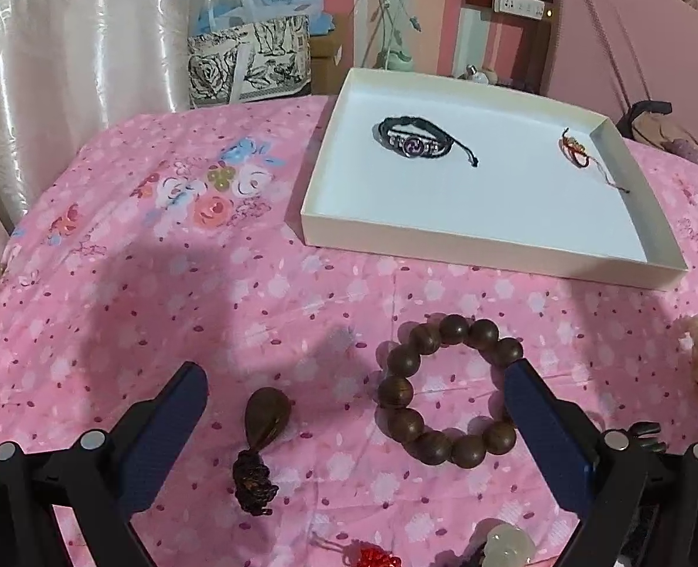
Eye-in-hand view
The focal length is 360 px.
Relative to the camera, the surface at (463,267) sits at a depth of 9.9in.
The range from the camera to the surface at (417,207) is 11.0in.
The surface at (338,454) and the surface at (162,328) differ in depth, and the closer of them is the surface at (338,454).
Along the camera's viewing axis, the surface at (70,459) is 2.2in out.
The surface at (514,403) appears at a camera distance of 3.8in.
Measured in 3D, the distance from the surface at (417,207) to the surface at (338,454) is 7.5in.
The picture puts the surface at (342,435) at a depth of 7.4in.
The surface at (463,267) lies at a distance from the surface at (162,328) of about 8.4in.
